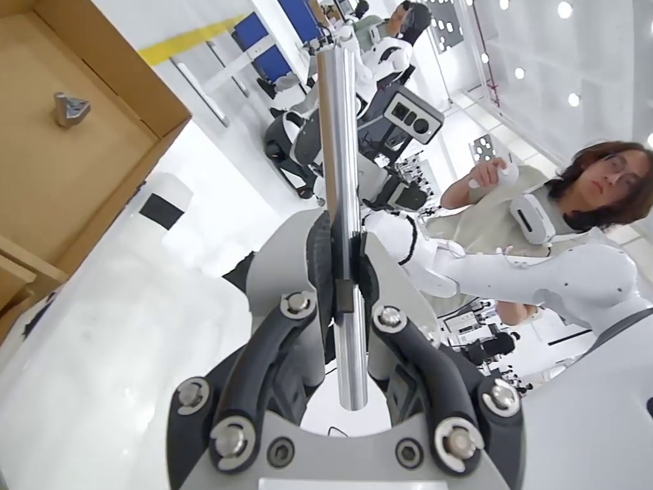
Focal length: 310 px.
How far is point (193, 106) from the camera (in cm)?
181.4
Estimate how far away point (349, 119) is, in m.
0.114
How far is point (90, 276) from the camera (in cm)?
27.3
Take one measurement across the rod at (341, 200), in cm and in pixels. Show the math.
Actual size ~ 15.2 cm
Opposite edges: (334, 46), (351, 411)
Size in pixels = sqrt((351 - 334)**2 + (411 - 46)**2) = 365 px
